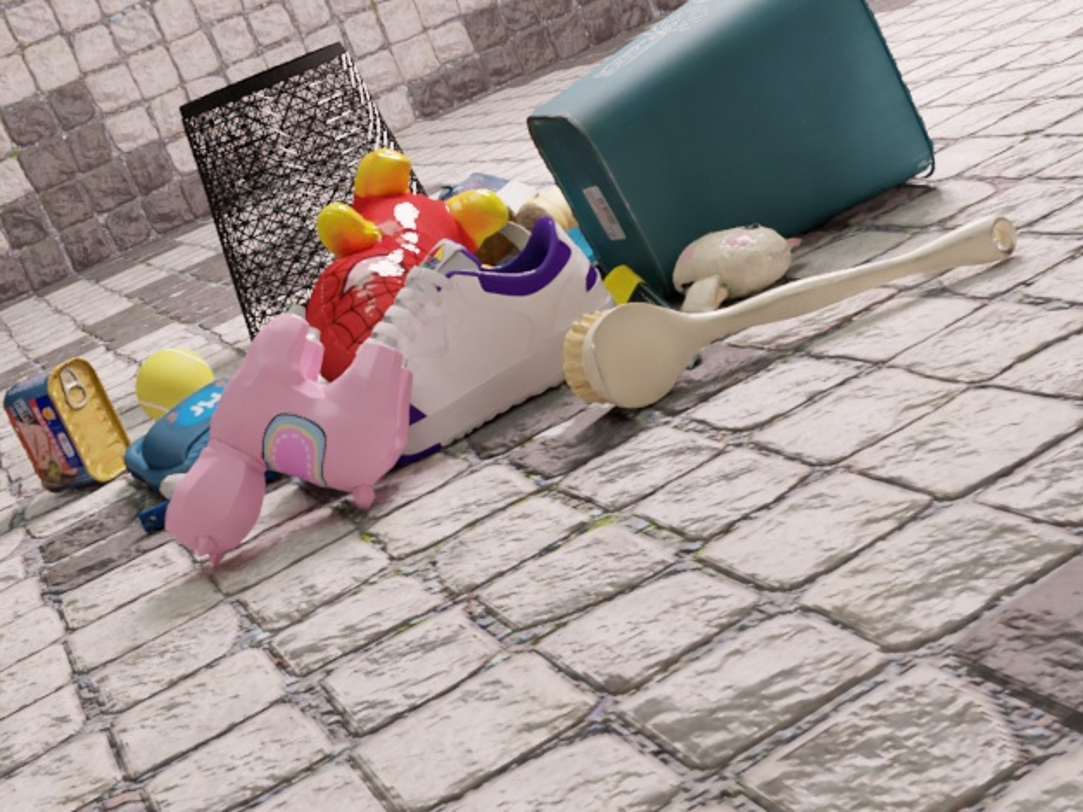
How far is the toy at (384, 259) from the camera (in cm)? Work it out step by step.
Opposite edges: (321, 374), (507, 206)
Real span across the view: about 18.1 cm
Apparent span = sqrt((507 - 321)^2 + (374 - 206)^2) = 251 px
Focal length: about 1580 px
Distance from the camera = focal length * real span / apparent span = 1580 * 18.1 / 251 = 113.9 cm
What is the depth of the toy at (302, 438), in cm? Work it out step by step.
Opposite edges: (316, 331), (196, 558)
Real span across the view: about 15.2 cm
Apparent span = sqrt((316 - 196)^2 + (558 - 331)^2) = 257 px
Distance from the camera = focal length * real span / apparent span = 1580 * 15.2 / 257 = 93.4 cm
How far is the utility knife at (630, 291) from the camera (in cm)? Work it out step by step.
Opposite edges: (610, 270), (699, 365)
Real span across the view: about 8.5 cm
Apparent span = sqrt((699 - 610)^2 + (365 - 270)^2) = 130 px
Distance from the camera = focal length * real span / apparent span = 1580 * 8.5 / 130 = 103.3 cm
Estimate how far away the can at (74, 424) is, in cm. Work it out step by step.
Opposite edges: (41, 374), (97, 485)
Real span across the view: about 9.9 cm
Apparent span = sqrt((97 - 41)^2 + (485 - 374)^2) = 124 px
Distance from the camera = focal length * real span / apparent span = 1580 * 9.9 / 124 = 126.1 cm
